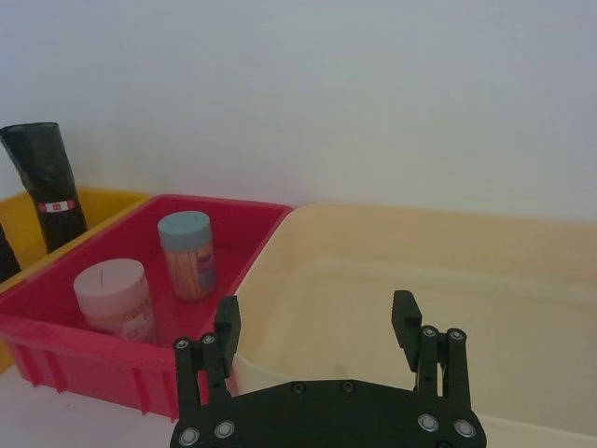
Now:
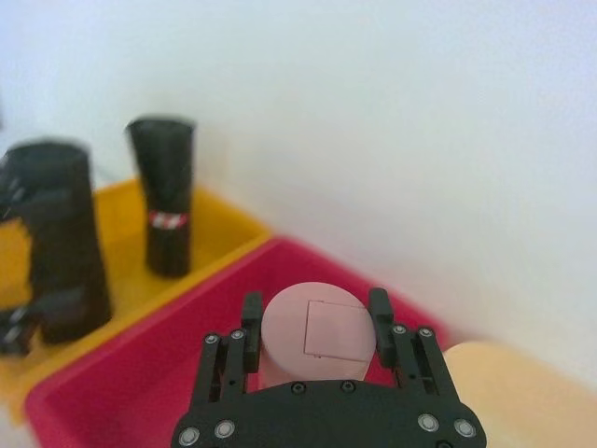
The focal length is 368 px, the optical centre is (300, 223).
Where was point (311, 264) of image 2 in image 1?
[188, 202]
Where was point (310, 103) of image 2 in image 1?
[143, 81]
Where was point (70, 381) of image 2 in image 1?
[10, 302]
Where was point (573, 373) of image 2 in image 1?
[370, 194]
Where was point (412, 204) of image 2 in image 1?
[238, 126]
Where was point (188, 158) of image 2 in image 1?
[59, 148]
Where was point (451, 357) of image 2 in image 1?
[298, 216]
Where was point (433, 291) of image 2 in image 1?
[276, 183]
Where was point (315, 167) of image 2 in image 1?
[165, 129]
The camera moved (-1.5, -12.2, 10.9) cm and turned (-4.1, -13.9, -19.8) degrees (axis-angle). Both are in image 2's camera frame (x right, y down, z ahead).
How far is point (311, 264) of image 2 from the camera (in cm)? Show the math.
Match in image 1: (188, 202)
Lens distortion: small
With the camera's turn undone = (188, 202) rotated by (4.1, 13.9, 19.8) degrees = (296, 156)
Disparity in y = 156 - 264 = -108 px
Pixels from centre = 156 - 223 = -67 px
Depth = (focal length * move down - pixels from centre * move ahead) / disparity = (368 * (-12.2) - (-67) * 10.9) / (-108) = (-4489.6 - (-730.3)) / (-108) = -3759.3 / (-108) = 34.8 cm
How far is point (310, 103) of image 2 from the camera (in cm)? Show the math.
Match in image 1: (143, 81)
Lens distortion: small
With the camera's turn undone = (143, 81) rotated by (4.1, 13.9, 19.8) degrees = (294, 29)
Disparity in y = 29 - 103 = -74 px
Pixels from centre = 29 - 223 = -194 px
Depth = (focal length * move down - pixels from centre * move ahead) / disparity = (368 * (-12.2) - (-194) * 10.9) / (-74) = (-4489.6 - (-2114.6)) / (-74) = -2375 / (-74) = 32.1 cm
